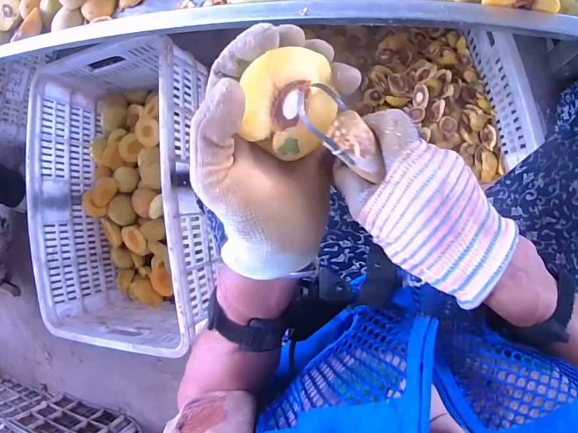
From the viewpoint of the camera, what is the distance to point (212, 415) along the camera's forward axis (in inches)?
10.13

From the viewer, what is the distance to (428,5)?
0.29 meters

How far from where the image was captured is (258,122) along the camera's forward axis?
0.21 m

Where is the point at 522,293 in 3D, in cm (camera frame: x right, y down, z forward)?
(13.5, 5.1, 19.6)

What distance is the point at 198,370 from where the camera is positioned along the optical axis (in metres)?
0.30

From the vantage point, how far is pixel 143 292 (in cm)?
80.5

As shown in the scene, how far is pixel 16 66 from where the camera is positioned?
0.85 m

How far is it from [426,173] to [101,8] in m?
0.49

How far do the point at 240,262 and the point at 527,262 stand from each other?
17.5 centimetres

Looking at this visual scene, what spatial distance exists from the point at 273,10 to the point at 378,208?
0.777 ft

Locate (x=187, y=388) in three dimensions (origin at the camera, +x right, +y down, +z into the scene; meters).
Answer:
(-0.089, 0.153, 0.307)

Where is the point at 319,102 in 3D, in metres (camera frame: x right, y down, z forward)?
(0.017, -0.065, 0.214)

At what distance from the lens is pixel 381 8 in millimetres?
303

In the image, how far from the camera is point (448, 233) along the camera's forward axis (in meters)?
0.19

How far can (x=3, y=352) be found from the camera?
3.489 feet

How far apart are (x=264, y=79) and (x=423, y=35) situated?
0.57 meters

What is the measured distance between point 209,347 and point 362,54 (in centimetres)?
59.1
